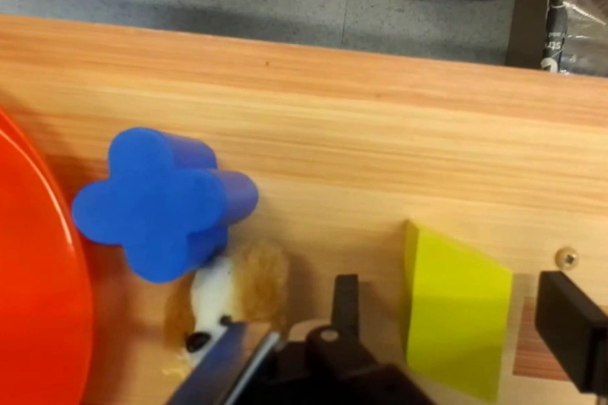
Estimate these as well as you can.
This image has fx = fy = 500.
Judging from the image, the yellow wedge-like block seen at (459, 282) is about 41 mm long.
The real width of the yellow wedge-like block seen at (459, 282) is roughly 29 mm.
Of the two, the orange plate and the blue flower-shaped block seen at (161, 211), the one nearest the camera is the blue flower-shaped block.
The estimated depth of the small toy dog from the camera is 156 mm.
Side to side, the width of the blue flower-shaped block seen at (161, 211) is about 42 mm.
The range from the camera to the yellow wedge-like block seen at (459, 282) is 144 mm.
